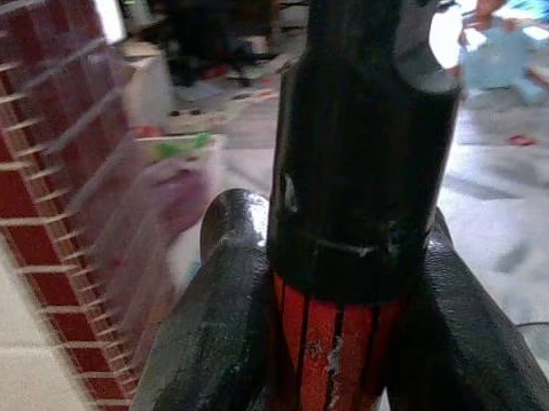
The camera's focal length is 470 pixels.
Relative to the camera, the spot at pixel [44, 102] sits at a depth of 33.1 cm.
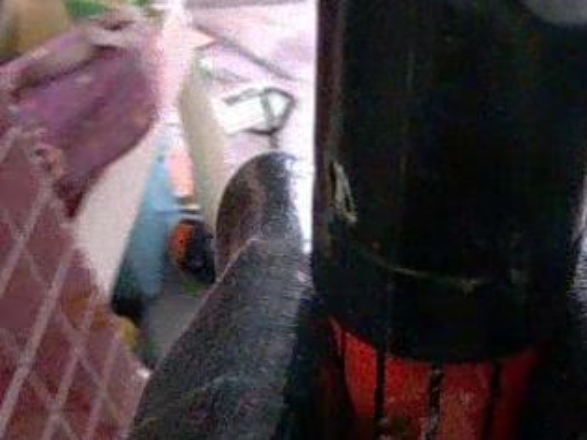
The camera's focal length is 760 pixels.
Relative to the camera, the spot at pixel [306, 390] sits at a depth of 6.5 cm.
